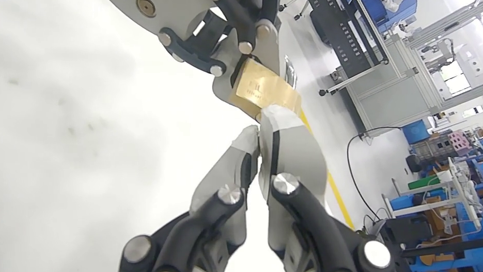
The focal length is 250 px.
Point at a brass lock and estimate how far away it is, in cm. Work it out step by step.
Location: (260, 87)
Edges: (252, 117), (280, 76)
Span in the image = sqrt((280 - 252)^2 + (117 - 76)^2) = 50 px
Real span ≈ 3.1 cm
Depth = focal length * real span / span in the image = 250 * 3.1 / 50 = 15.5 cm
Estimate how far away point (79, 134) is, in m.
0.23
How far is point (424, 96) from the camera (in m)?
2.65
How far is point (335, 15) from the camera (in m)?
2.72
